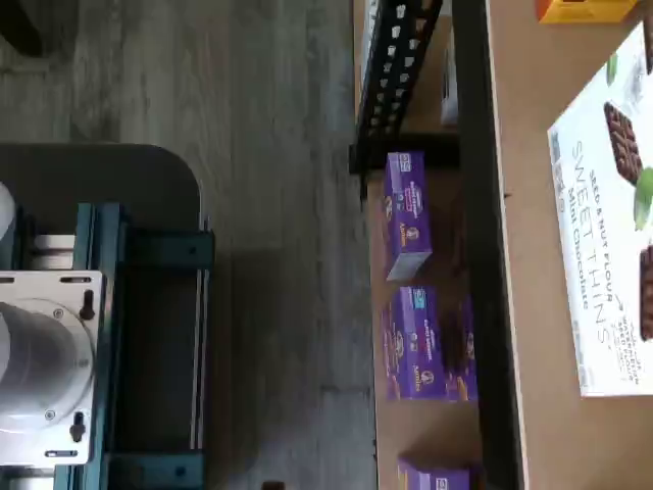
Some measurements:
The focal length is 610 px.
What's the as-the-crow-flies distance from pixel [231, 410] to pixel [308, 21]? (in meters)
0.733 meters
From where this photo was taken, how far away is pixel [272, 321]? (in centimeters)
105.6 centimeters
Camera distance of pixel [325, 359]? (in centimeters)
104.1 centimeters
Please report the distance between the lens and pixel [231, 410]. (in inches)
40.3 inches
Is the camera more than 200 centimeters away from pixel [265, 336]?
no
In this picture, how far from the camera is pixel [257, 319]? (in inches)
41.6 inches
